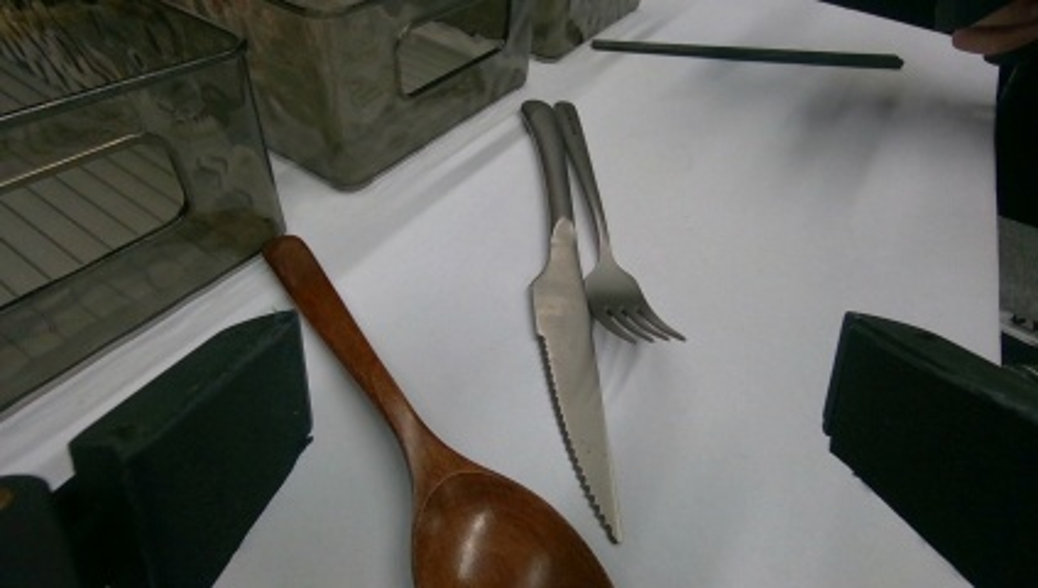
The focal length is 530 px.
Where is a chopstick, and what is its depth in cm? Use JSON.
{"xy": [711, 52], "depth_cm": 38.1}
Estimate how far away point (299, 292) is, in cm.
18.8
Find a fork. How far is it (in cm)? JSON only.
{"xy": [618, 302], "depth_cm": 20.5}
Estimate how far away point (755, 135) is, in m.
0.311
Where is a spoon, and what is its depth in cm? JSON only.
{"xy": [490, 540], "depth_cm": 13.1}
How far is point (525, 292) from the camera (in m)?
0.208
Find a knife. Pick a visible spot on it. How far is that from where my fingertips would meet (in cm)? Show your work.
Where the fingertips would meet: at (564, 329), depth ≈ 11.4 cm
Knife: at (556, 287), depth ≈ 20.8 cm
Ahead = object depth − fingertip depth = 20.8 − 11.4 = 9.4 cm
Right of the fingertips ≈ 0.5 cm
Down from the fingertips ≈ -1.0 cm
Straight-line distance = √(ahead² + right² + down²) = √(9.4² + 0.5² + (-1.0)²) = 9.5 cm
